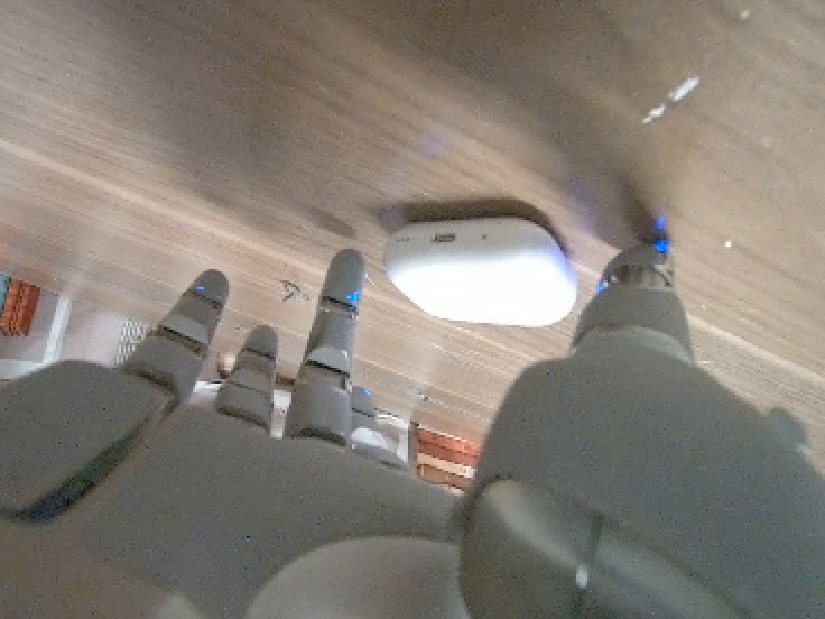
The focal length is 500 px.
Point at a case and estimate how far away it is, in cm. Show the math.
Position in the image: (483, 270)
Edge pixels: (386, 272), (572, 272)
Apparent size = 572 - 386 = 186 px
Actual size ≈ 5.8 cm
Depth = focal length * actual size / apparent size = 500 * 5.8 / 186 = 15.6 cm
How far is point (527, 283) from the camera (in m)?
0.148
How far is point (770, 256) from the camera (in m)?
0.130
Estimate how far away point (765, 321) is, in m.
0.161
